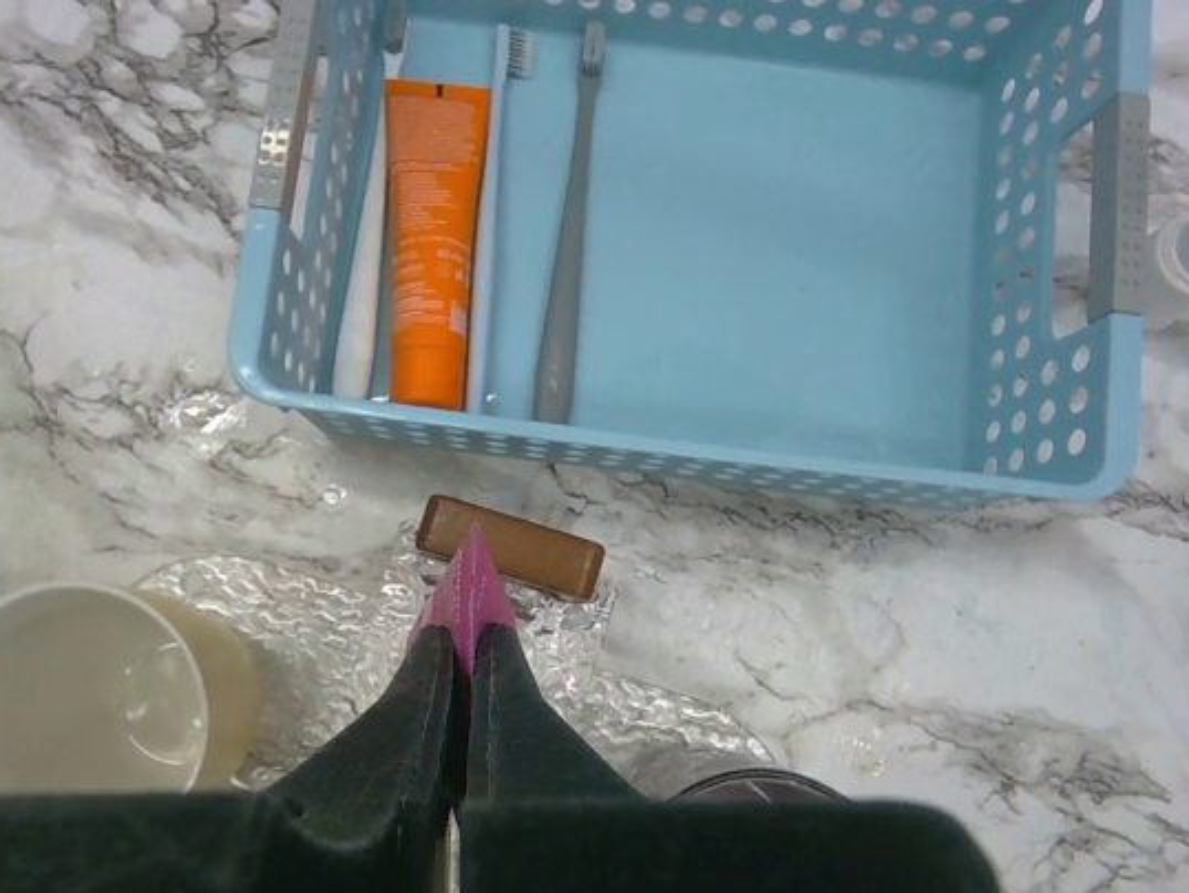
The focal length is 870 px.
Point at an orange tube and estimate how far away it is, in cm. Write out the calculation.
Position in the image: (438, 122)
Edges: (392, 244), (471, 244)
Apparent size = 471 − 392 = 79 px
Actual size ≈ 3.2 cm
Distance = focal length × actual size ÷ apparent size = 870 × 3.2 ÷ 79 = 35.2 cm
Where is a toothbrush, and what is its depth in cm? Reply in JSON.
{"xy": [564, 297], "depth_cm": 35.7}
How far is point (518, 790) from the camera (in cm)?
7.9
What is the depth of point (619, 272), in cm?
36.6
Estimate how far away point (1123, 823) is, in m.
0.35
